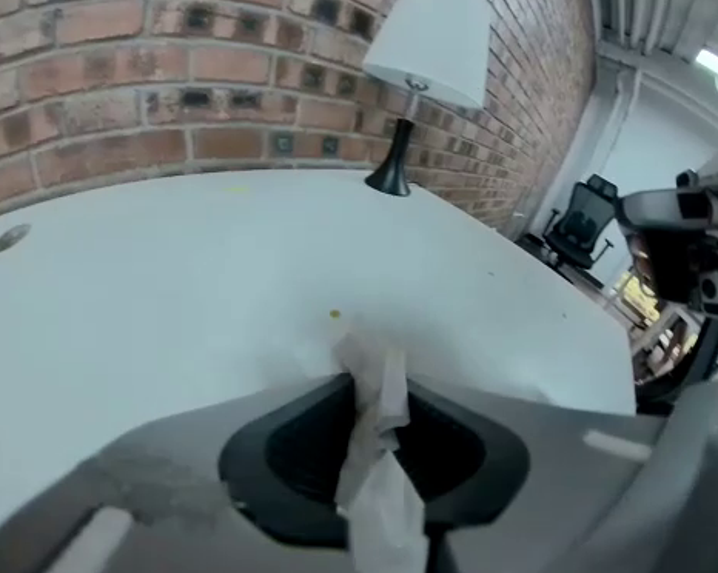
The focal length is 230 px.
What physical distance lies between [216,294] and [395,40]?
38.8 centimetres

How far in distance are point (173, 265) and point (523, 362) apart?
1.024 ft

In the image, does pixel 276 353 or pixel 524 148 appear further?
pixel 524 148

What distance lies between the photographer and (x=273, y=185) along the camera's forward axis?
320 mm

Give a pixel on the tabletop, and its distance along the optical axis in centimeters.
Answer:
(168,304), 14.3 centimeters

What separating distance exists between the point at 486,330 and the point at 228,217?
29.0 cm

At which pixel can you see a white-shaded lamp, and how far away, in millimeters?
(427,46), 210 millimeters

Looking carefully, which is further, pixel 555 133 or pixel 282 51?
pixel 555 133

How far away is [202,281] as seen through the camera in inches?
6.53

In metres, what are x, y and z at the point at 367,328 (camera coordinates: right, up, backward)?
(0.006, -0.032, -0.174)

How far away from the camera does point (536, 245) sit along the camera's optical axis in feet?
8.18

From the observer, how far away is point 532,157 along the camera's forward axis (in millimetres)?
1180

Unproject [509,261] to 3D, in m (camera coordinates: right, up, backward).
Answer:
(0.232, 0.035, -0.322)

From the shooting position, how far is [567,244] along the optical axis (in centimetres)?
176.4

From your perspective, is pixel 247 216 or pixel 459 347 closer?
pixel 459 347

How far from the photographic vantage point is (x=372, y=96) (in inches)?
15.06

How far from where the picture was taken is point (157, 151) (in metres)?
0.24

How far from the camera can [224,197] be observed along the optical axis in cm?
26.4

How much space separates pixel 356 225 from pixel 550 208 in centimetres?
328.7

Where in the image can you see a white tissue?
(378, 472)
